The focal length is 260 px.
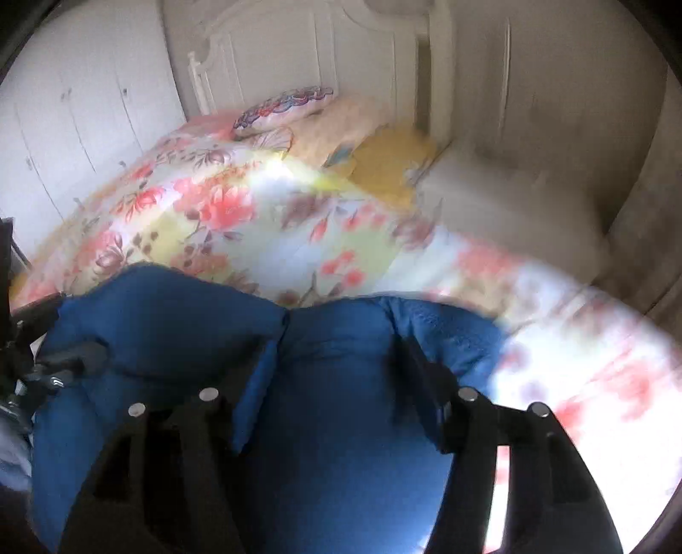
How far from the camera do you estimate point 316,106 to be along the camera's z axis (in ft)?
2.35

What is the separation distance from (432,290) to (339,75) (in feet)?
3.07

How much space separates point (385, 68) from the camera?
0.65 metres

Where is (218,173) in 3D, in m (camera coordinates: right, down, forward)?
(-0.169, -0.149, 0.316)

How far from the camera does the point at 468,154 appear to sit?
639 millimetres

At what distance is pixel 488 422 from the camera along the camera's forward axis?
0.06m

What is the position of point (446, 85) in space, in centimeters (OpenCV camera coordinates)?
(32.4, -59.9, 59.4)

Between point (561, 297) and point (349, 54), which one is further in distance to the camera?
point (349, 54)

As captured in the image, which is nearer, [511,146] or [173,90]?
[511,146]

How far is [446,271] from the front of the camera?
0.668 feet

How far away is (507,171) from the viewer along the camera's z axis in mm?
568

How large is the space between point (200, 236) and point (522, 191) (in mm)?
678

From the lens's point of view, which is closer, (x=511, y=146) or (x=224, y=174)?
(x=224, y=174)

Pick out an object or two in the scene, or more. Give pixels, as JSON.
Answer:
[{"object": "jacket", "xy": [341, 426]}]

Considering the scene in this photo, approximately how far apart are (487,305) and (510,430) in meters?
0.14

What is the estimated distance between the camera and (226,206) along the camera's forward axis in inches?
11.73

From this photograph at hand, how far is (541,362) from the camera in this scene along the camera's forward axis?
0.466 ft

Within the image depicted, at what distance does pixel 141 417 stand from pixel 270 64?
1.27 metres
